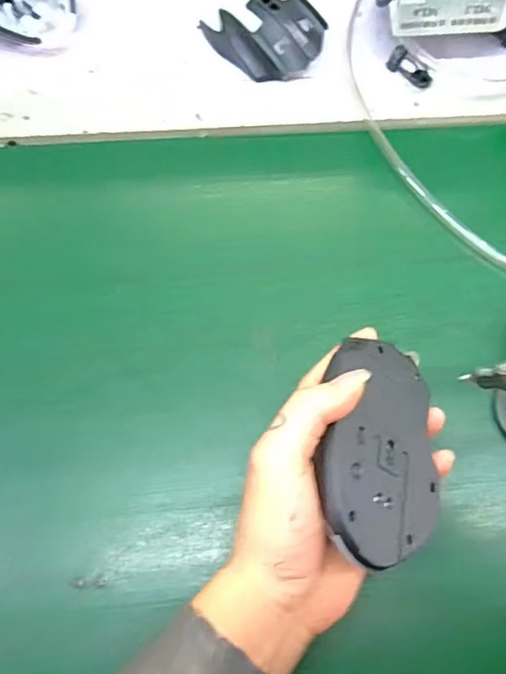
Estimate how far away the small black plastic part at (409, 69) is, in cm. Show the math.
Endpoints: (390, 53), (432, 81)
Real size ≈ 4.1 cm
Size in pixels = √((432 − 390)² + (81 − 53)²) = 50 px
Focal length ≈ 540 px
Depth = focal length × real size / size in pixels = 540 × 4.1 / 50 = 44.3 cm
